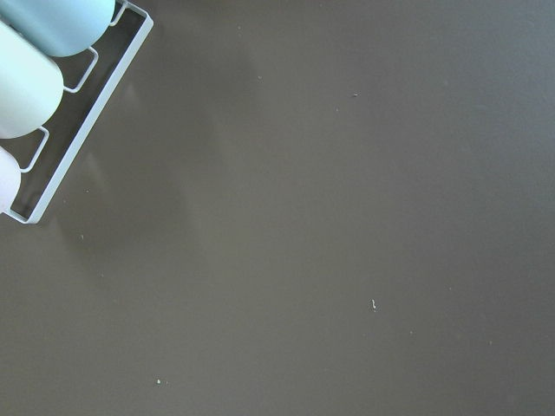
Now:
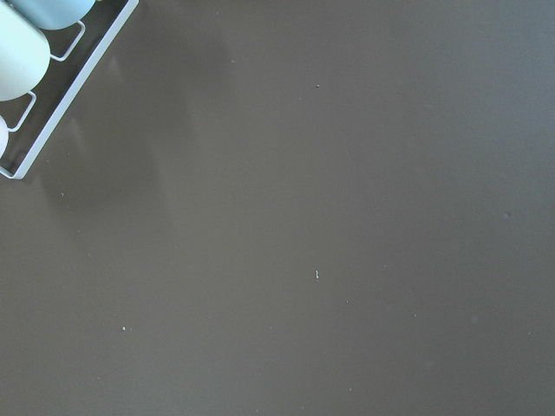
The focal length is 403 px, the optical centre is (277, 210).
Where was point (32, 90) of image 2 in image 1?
[44, 125]
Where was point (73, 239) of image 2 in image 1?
[96, 285]
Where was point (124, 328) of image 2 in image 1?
[159, 380]
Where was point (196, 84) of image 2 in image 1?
[221, 105]
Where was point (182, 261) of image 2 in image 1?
[219, 301]
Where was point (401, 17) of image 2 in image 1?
[439, 15]
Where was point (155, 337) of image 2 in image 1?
[194, 390]
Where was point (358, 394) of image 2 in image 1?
out of view
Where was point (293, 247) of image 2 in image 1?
[342, 276]
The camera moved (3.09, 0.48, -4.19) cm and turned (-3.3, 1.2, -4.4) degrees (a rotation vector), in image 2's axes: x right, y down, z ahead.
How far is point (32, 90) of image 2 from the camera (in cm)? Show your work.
Match in image 1: (44, 125)
Lens distortion: small
Corrected for the turn = (44, 125) rotated by (3.3, -1.2, 4.4) degrees = (37, 81)
Parallax in y = 81 − 90 = -9 px, too small to triangulate
Depth by eye ≈ 41.3 cm
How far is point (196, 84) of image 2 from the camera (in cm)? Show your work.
Match in image 1: (221, 105)
Lens distortion: small
Corrected for the turn = (221, 105) rotated by (3.3, -1.2, 4.4) degrees = (221, 75)
Parallax in x = 221 − 196 = 25 px
Pixels from centre = 221 − 277 = -56 px
Depth = (focal length × move right − pixels from centre × move ahead) ÷ parallax = (403 × 3.09 − (-56) × (-4.19)) ÷ 25 = (1245.27 − 234.64) ÷ 25 = 1010.63 ÷ 25 = 40.4 cm
